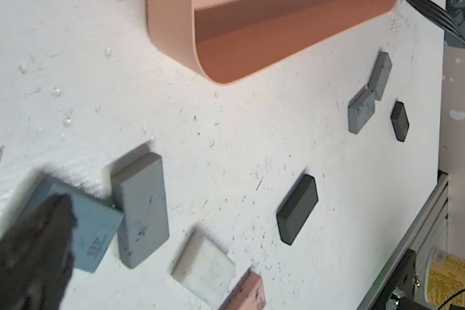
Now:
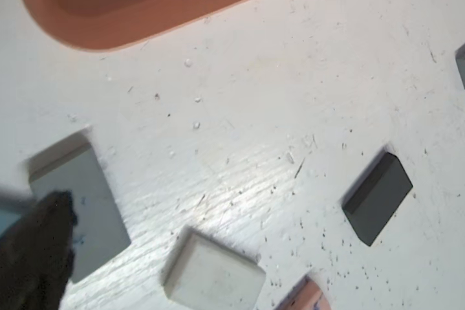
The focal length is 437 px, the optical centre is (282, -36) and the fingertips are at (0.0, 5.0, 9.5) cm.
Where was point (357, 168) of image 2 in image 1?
[288, 185]
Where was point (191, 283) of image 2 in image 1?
[196, 270]
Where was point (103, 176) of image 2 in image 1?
[163, 180]
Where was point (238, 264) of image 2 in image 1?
[223, 256]
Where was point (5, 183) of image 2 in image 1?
[95, 182]
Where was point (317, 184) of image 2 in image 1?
[266, 196]
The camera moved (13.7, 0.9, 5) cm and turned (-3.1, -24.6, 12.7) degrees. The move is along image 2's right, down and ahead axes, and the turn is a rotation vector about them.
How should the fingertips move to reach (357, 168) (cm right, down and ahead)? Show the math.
In image 1: (288, 185)
Lens distortion: small
Without the rotation = (288, 185) rotated by (3.1, 24.6, -12.7) degrees = (539, 153)
Parallax in x = 539 - 357 = 182 px
Pixels from centre = 539 - 282 = 257 px
Depth = (focal length * move right - pixels from centre * move ahead) / parallax = (437 * 13.7 - 257 * 5) / 182 = (5986.9 - 1285) / 182 = 4701.9 / 182 = 25.8 cm
Right of the camera ~ 4.4 cm
Down from the camera ~ 11.3 cm
Offset = (right, down, depth) - fingertips = (4.4, 11.3, 25.8) - (0.0, 5.0, 9.5) = (4.4, 6.3, 16.3) cm
Would the fingertips close on that exact spot? no
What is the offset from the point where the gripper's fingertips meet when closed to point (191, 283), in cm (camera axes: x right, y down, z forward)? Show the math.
In image 1: (196, 270)
Lens distortion: small
Without the rotation = (196, 270) rotated by (3.1, 24.6, -12.7) degrees = (453, 238)
Parallax in x = 453 - 191 = 262 px
Pixels from centre = 453 - 282 = 171 px
Depth = (focal length * move right - pixels from centre * move ahead) / parallax = (437 * 13.7 - 171 * 5) / 262 = (5986.9 - 855) / 262 = 5131.9 / 262 = 19.6 cm
Right of the camera ~ -4.1 cm
Down from the camera ~ 13.4 cm
Offset = (right, down, depth) - fingertips = (-4.1, 13.4, 19.6) - (0.0, 5.0, 9.5) = (-4.1, 8.4, 10.1) cm
Would the fingertips close on that exact spot? no
